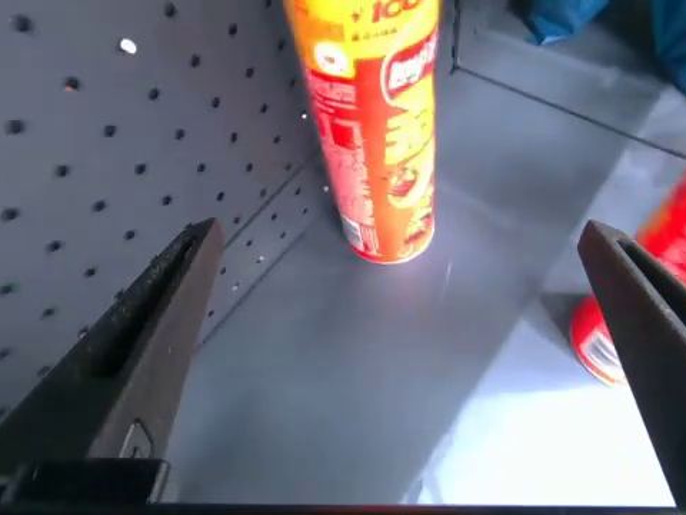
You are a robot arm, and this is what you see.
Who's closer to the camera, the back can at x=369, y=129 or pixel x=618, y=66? the back can at x=369, y=129
